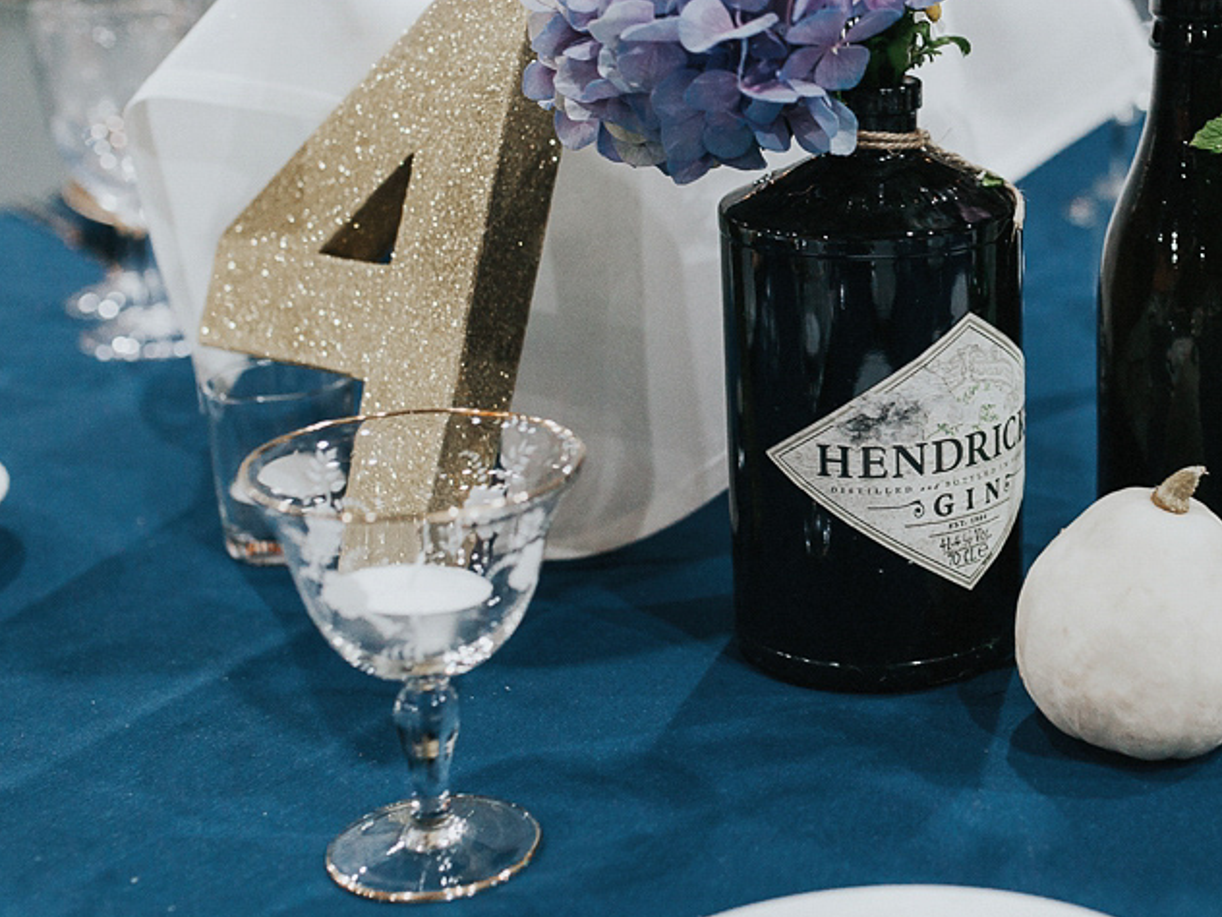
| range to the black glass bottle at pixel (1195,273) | 0.905 m |
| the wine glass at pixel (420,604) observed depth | 0.778 m |
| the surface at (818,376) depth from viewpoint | 0.865 m |
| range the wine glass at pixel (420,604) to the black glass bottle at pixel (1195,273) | 0.275 m |
